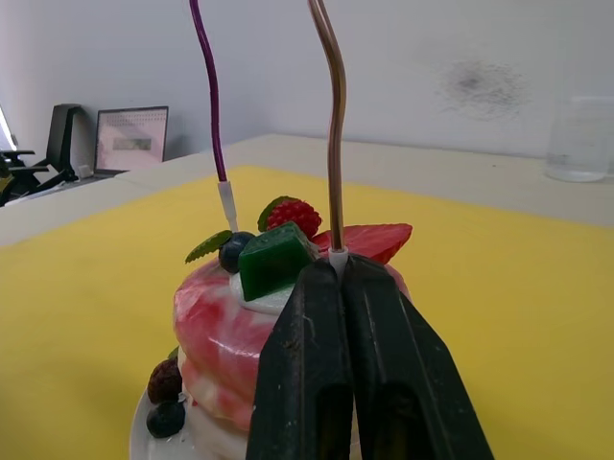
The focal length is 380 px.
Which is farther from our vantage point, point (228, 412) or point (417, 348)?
point (228, 412)

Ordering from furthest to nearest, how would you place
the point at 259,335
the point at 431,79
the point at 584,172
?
1. the point at 431,79
2. the point at 584,172
3. the point at 259,335

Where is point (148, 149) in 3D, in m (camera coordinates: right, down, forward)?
(-0.506, -0.274, 1.209)

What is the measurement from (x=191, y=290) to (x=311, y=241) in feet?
0.16

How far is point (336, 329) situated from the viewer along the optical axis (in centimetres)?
6.6

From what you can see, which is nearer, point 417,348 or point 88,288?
point 417,348

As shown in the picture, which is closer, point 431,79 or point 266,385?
point 266,385

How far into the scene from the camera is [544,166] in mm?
557

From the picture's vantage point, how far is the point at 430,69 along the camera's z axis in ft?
2.15

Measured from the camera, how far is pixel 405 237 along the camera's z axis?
0.434 ft

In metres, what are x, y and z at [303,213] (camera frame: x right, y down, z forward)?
(-0.001, -0.008, 0.144)

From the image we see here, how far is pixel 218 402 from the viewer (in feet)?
0.40

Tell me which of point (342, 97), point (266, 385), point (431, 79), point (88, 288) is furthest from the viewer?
point (431, 79)

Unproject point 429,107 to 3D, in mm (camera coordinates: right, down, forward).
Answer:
(225, -231, 679)

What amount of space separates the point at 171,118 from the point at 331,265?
49.11 inches

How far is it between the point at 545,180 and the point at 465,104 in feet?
0.69

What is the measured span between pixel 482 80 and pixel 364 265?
25.28 inches

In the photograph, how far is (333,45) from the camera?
0.276 feet

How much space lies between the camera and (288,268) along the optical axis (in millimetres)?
120

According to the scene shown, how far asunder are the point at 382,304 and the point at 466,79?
2.190 feet

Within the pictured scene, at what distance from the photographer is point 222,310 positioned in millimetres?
126

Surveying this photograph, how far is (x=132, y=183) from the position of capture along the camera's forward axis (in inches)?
24.37

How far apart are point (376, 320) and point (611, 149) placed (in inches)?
22.44
